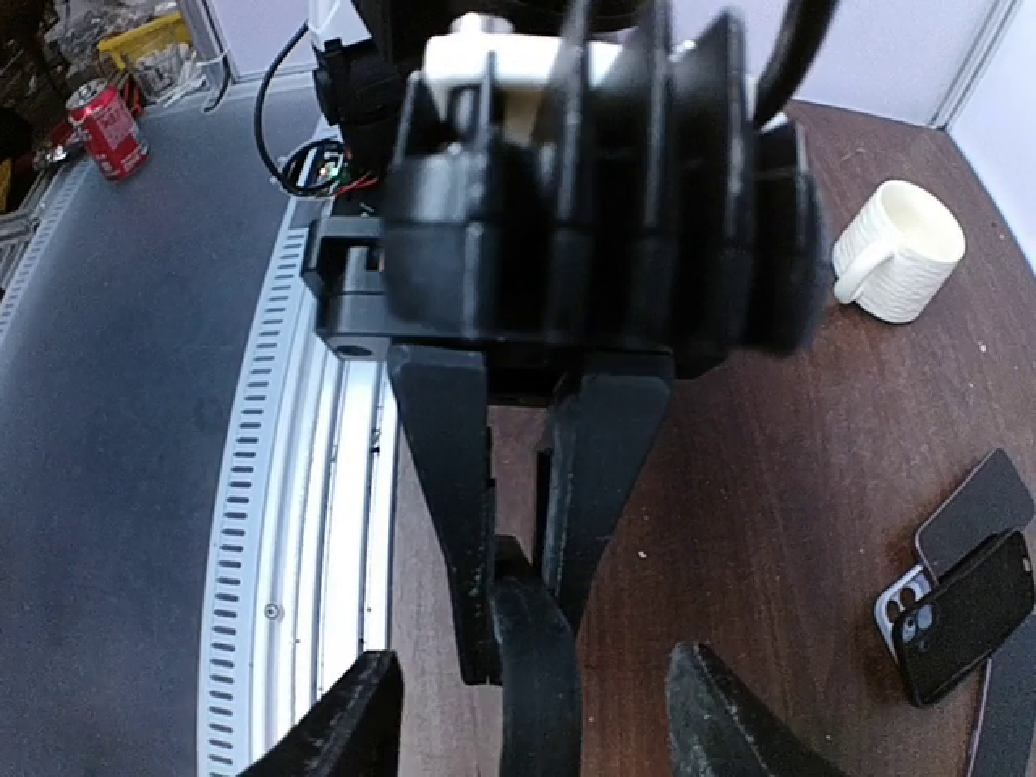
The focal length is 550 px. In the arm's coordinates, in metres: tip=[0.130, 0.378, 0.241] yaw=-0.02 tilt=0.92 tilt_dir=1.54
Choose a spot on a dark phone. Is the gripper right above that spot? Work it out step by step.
Dark phone: at (955, 627)
Going straight down, the gripper lands at: (535, 678)
Offset right in the image ≈ 0.292 m
Offset up in the image ≈ -0.013 m, ignoring height (the point only appears above the landing spot because of the viewpoint)
Image right, in the arm's axes = (cos(yaw), sin(yaw)) = (cos(-0.02), sin(-0.02)) = (1.000, -0.020)
Image up, in the arm's axes = (-sin(yaw), cos(yaw)) = (0.020, 1.000)
Move = offset right · image right + offset up · image up = 0.292 · (1.000, -0.020) + (-0.013) · (0.020, 1.000) = (0.292, -0.019) m
Target = tip + move = (0.130, 0.378) + (0.292, -0.019) = (0.422, 0.359) m
Length of the move = √(0.292² + (-0.019)²) = 0.293 m
Lined up (within 0.02 m)? 0.293 ≥ 0.02, so no
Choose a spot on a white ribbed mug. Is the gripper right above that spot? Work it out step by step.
White ribbed mug: at (900, 246)
Going straight down, the gripper lands at: (535, 678)
Offset right in the image ≈ 0.290 m
Offset up in the image ≈ 0.263 m
Image right, in the arm's axes = (cos(yaw), sin(yaw)) = (cos(-0.02), sin(-0.02)) = (1.000, -0.020)
Image up, in the arm's axes = (-sin(yaw), cos(yaw)) = (0.020, 1.000)
Move = offset right · image right + offset up · image up = 0.290 · (1.000, -0.020) + 0.263 · (0.020, 1.000) = (0.295, 0.257) m
Target = tip + move = (0.130, 0.378) + (0.295, 0.257) = (0.425, 0.635) m
Length of the move = √(0.295² + 0.257²) = 0.391 m
Lined up (within 0.02 m)? 0.391 ≥ 0.02, so no
